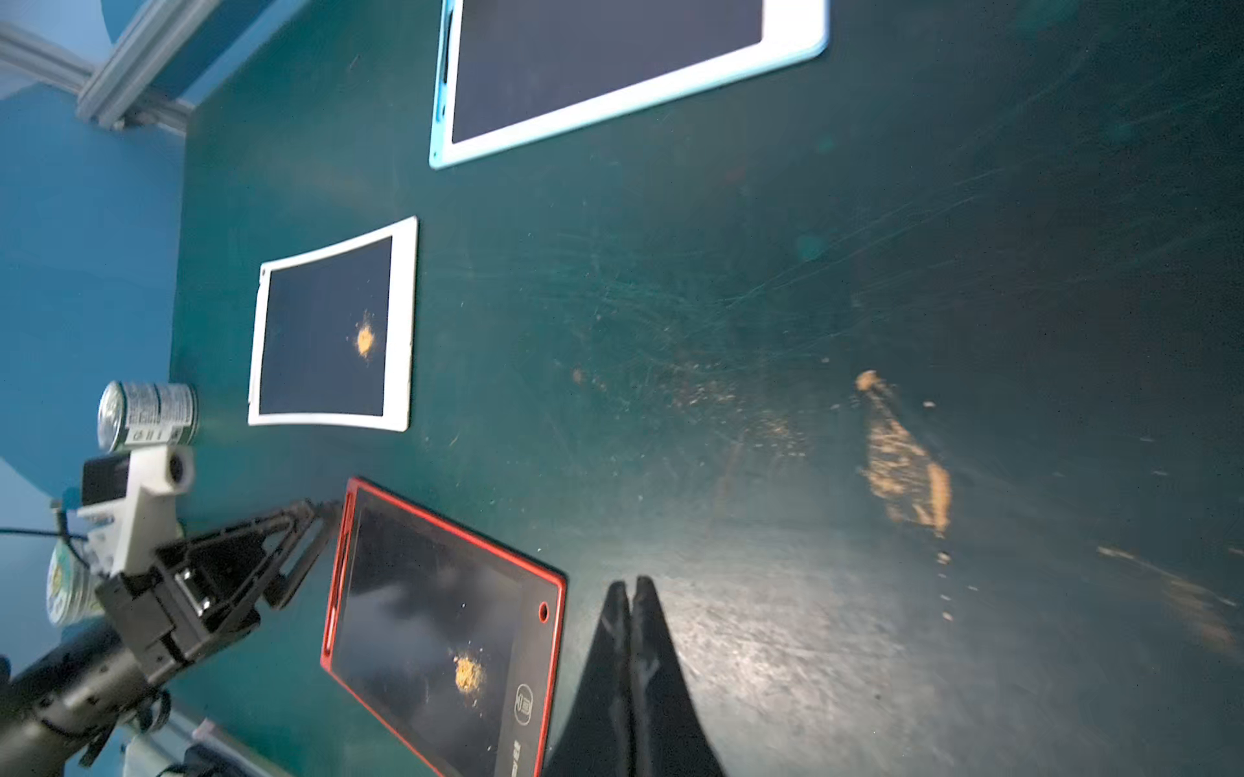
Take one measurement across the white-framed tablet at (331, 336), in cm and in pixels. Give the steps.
Real size ≈ 15.6 cm
Edge pixels: (328, 424), (335, 244)
Size in pixels = √((335 - 328)² + (424 - 244)²) = 180 px
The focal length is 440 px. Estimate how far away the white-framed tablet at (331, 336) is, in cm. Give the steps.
Distance = focal length · real size / size in pixels = 440 · 15.6 / 180 = 38.1 cm
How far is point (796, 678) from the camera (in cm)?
19.4
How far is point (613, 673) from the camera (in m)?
0.069
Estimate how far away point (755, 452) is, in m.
0.212
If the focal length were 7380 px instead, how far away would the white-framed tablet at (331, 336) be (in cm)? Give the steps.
Distance = focal length · real size / size in pixels = 7380 · 15.6 / 180 = 639.6 cm
